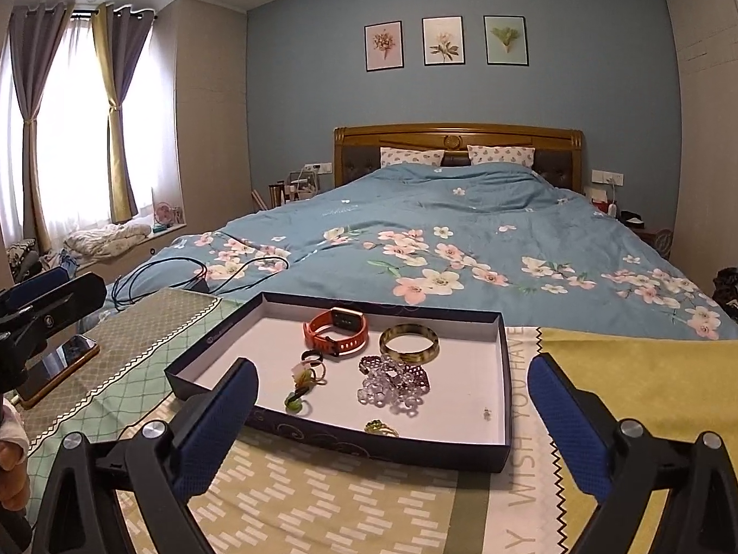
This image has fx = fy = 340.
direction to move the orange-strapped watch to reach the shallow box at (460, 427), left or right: right
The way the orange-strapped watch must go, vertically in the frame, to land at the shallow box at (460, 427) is down.
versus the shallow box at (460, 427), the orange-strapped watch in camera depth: farther
